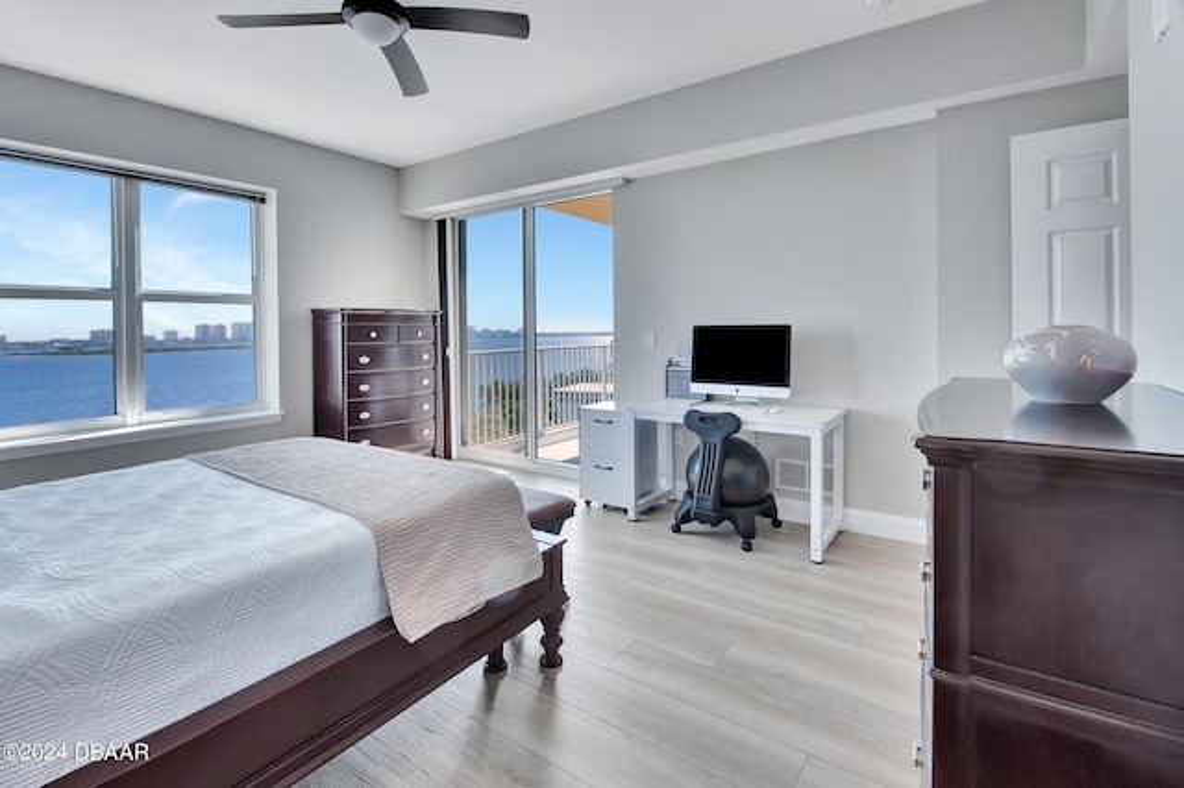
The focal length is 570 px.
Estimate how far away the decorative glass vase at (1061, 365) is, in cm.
103.6
